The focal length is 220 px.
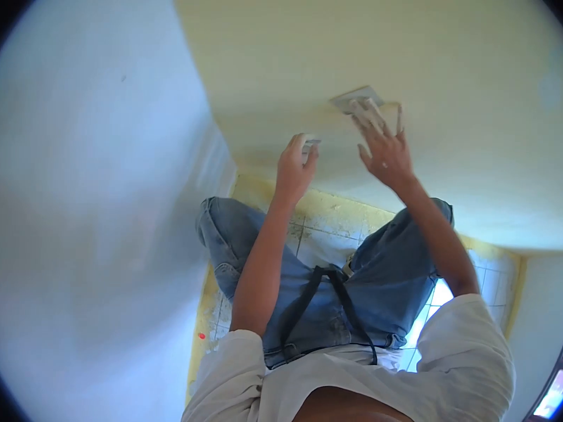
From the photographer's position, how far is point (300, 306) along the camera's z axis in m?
0.432

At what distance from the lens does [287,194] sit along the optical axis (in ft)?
1.313

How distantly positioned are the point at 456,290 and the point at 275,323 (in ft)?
1.292

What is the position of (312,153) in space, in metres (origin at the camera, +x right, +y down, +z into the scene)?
(0.061, -0.117, 0.423)

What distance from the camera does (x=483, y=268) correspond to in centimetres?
106.3

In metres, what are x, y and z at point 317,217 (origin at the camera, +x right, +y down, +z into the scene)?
(0.177, 0.030, 1.052)

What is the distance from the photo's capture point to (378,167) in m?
0.396

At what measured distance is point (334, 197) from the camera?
1.069 meters

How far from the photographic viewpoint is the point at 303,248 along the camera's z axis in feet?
3.386

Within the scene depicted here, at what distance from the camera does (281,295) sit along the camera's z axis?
438mm

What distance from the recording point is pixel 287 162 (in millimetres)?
406

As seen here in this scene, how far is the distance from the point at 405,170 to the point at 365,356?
40.0 centimetres

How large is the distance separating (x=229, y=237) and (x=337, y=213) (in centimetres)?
73.6

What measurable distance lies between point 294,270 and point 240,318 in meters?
0.165

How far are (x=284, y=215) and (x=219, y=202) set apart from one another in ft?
0.519

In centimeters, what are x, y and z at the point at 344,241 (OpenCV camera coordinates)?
(31.0, 15.2, 102.7)

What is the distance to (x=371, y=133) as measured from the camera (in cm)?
38.2

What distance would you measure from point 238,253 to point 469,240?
1564 millimetres
